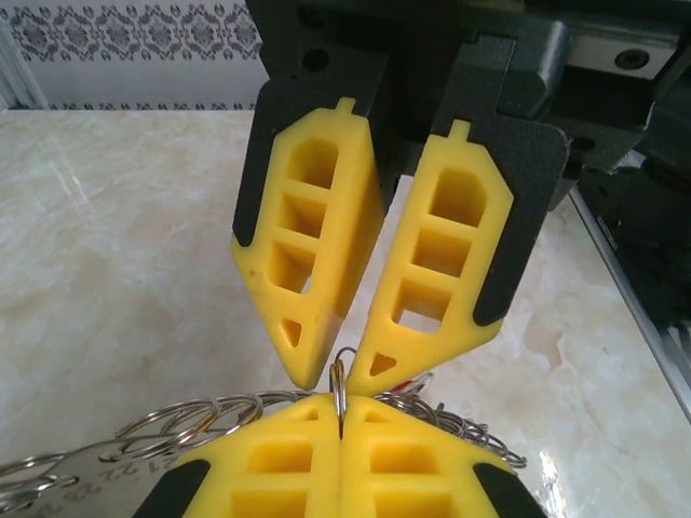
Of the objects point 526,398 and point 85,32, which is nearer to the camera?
point 526,398

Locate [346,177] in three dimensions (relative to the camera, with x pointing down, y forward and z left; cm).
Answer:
(-1.8, 9.1, -0.2)

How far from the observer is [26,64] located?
620mm

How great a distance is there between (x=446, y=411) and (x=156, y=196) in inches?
13.71

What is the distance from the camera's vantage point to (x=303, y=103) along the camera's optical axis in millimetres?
93

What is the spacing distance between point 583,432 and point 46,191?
0.533 meters

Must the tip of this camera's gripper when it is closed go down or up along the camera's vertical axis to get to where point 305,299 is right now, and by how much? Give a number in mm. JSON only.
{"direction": "up", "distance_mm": 26}

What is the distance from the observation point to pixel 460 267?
0.094 meters

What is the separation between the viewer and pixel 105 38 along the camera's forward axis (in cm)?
58.8

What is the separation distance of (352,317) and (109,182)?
1.048 feet

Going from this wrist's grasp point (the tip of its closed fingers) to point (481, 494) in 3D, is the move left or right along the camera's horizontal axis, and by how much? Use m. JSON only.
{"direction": "right", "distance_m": 0.018}

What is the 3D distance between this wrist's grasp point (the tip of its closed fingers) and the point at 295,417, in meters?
0.017

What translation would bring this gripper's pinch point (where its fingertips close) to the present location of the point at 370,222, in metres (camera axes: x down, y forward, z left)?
(-0.045, 0.025, -0.008)

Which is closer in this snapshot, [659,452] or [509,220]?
[509,220]

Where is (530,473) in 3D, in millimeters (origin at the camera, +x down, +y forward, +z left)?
(122, 244, -112)

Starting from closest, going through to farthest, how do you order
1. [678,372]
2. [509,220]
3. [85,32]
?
[509,220]
[678,372]
[85,32]

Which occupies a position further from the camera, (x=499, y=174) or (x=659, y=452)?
(x=659, y=452)

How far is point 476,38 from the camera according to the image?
0.274 feet

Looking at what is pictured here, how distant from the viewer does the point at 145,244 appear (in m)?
0.389

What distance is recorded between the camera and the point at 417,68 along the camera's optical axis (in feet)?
0.324

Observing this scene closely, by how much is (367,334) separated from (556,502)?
218 millimetres

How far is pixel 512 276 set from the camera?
0.082 metres

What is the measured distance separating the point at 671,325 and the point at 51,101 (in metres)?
0.836

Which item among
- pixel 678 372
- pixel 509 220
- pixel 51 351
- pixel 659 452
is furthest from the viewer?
pixel 51 351

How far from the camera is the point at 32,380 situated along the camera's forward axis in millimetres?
294

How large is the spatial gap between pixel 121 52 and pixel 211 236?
1.293 feet

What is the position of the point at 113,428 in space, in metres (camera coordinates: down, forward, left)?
(0.106, 0.269, 0.143)
